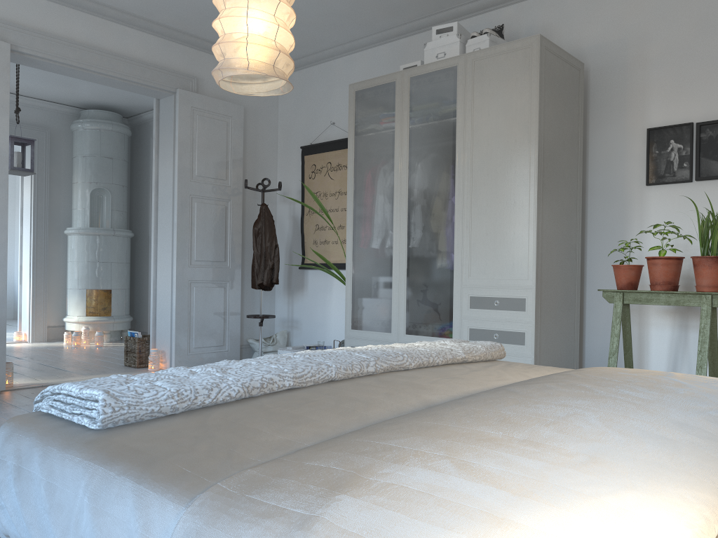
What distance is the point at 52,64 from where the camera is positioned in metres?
4.47

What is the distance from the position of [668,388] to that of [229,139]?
4862mm

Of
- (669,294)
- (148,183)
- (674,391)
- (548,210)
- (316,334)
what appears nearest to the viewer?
(674,391)

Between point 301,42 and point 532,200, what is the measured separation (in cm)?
285

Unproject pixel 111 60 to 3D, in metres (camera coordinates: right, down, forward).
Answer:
(-1.88, -1.67, 4.73)

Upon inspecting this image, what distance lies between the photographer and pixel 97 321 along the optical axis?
716 cm

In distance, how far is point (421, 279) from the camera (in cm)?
669

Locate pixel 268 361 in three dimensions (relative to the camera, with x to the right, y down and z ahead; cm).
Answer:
(-22, 20, 152)

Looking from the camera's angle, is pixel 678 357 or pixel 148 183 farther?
pixel 148 183

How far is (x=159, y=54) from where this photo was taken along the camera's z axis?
16.6 feet

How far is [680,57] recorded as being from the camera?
11.9 ft

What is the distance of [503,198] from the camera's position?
3.56m

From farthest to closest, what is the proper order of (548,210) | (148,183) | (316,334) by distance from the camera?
1. (148,183)
2. (316,334)
3. (548,210)

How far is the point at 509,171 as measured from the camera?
3.54 meters

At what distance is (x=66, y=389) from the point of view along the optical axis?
4.07ft

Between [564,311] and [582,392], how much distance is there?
2.74 metres

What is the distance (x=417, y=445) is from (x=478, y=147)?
3.05m

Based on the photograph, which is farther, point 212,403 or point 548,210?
point 548,210

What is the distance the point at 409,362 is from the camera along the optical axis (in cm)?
172

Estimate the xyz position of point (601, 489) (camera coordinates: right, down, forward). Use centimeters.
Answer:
(28, 24, 71)

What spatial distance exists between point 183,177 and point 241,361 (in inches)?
155

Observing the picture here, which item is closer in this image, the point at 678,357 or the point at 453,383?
the point at 453,383

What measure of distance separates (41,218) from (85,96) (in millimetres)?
1512
